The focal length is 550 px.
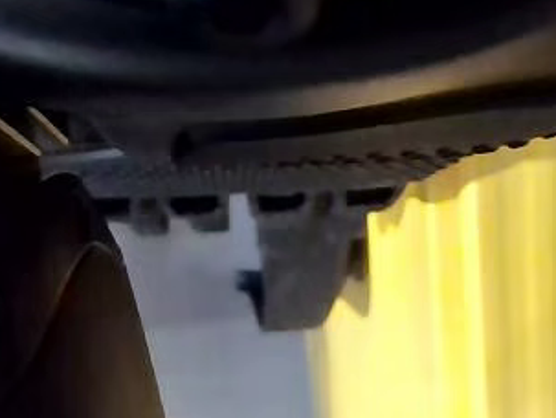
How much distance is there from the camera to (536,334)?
0.393ft

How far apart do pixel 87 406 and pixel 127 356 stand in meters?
0.012

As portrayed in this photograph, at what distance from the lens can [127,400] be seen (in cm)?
7.1

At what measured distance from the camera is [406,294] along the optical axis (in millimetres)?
165

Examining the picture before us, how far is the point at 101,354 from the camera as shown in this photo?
6.7cm

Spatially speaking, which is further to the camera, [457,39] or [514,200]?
[514,200]

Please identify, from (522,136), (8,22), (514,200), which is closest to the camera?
(8,22)

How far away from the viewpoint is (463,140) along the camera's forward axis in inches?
3.07

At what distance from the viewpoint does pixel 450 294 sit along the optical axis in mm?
131

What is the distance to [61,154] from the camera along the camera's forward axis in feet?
0.240

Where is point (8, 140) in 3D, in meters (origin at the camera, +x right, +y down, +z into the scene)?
(-0.033, -0.009, 0.065)

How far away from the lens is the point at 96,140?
2.83 inches

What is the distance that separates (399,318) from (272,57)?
13.3cm

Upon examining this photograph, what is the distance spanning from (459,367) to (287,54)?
9.8 cm

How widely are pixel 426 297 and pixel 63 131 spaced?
10.7cm

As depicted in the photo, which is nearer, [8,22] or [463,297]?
[8,22]

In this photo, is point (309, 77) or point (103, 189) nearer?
point (309, 77)

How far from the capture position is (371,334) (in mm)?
218

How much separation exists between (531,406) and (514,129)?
2.86 inches

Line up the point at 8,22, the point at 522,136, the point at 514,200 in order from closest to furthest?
1. the point at 8,22
2. the point at 522,136
3. the point at 514,200

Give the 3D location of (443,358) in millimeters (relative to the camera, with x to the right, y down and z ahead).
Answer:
(39, 36, 139)

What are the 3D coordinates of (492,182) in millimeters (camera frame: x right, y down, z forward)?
(39, -4, 113)
